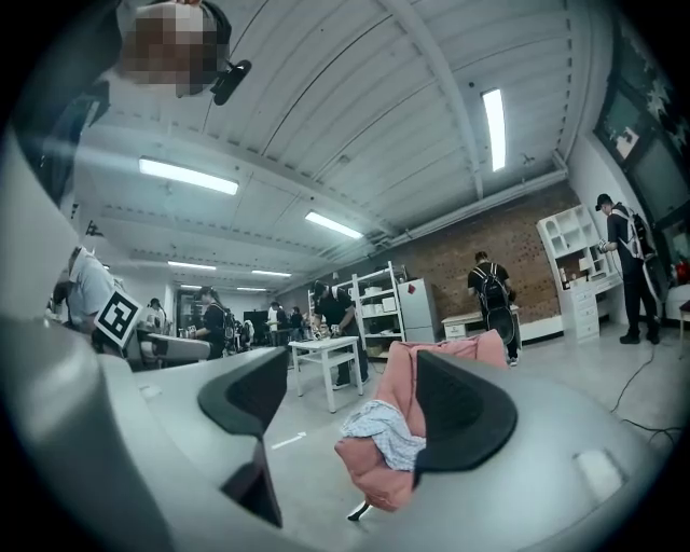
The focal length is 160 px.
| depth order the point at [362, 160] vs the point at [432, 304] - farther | point at [432, 304] |
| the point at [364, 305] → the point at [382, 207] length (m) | 2.07 |
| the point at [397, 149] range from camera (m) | 1.70 |
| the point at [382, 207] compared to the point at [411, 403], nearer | point at [411, 403] |
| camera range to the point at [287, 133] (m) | 1.34 |
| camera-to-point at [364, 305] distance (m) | 3.53 |
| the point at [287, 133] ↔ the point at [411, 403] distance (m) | 2.44 |
